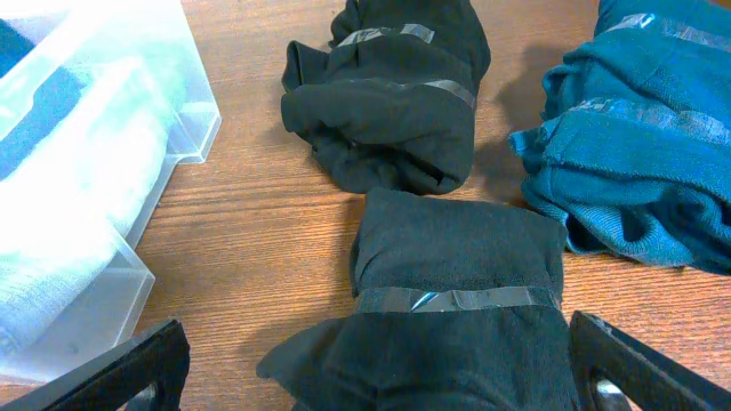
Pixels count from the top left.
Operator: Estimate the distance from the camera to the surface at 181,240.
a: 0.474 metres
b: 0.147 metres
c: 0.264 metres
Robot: c
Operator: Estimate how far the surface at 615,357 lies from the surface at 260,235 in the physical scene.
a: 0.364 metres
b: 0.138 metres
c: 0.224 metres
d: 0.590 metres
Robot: c
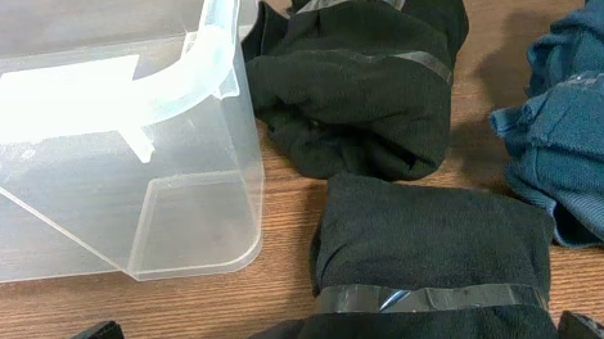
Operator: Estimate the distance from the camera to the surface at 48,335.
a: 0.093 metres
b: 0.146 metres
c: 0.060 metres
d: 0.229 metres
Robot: d
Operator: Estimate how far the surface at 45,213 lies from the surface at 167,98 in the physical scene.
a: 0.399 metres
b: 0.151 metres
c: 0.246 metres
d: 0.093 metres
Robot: d
